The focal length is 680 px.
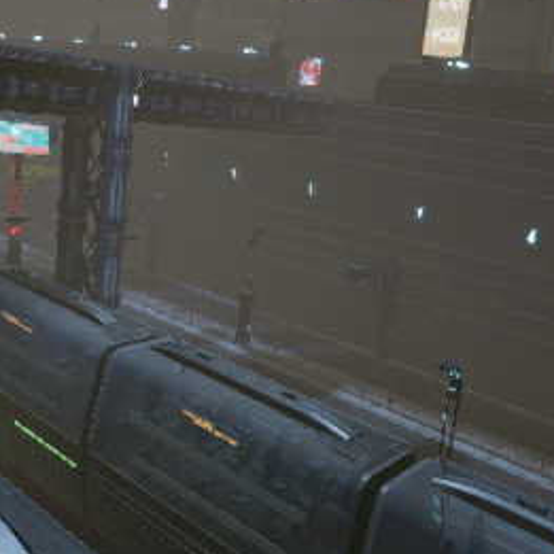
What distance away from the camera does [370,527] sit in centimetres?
1270

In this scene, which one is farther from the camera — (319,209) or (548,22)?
(319,209)

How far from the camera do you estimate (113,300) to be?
26160 mm

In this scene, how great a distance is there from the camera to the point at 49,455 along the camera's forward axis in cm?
1967

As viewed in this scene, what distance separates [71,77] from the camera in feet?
73.6

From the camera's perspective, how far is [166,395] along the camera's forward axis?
19.6 metres

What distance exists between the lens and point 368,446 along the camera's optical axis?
2424 centimetres

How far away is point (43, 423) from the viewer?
1965cm

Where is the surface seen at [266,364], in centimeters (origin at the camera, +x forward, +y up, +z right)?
(3089, -376, -33)

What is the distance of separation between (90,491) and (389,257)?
1788cm

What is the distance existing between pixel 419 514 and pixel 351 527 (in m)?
1.83

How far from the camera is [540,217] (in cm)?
2726

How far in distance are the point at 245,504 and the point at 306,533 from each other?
1.83 m

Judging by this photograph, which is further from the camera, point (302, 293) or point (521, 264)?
point (302, 293)

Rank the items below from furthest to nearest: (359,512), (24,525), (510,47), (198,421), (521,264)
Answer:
(510,47) → (521,264) → (24,525) → (198,421) → (359,512)

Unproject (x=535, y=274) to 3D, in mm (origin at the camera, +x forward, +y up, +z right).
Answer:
(27492, 151, 10859)

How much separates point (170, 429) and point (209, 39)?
166ft

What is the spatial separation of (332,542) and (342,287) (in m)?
19.0

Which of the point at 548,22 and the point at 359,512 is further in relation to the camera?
the point at 548,22

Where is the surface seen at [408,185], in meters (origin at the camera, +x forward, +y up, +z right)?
(31.11, 4.35, 6.25)

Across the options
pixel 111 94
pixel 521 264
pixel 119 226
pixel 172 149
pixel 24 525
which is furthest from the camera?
pixel 172 149

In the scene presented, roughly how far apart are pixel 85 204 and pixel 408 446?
49.9 ft

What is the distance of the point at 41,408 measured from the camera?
2120 cm
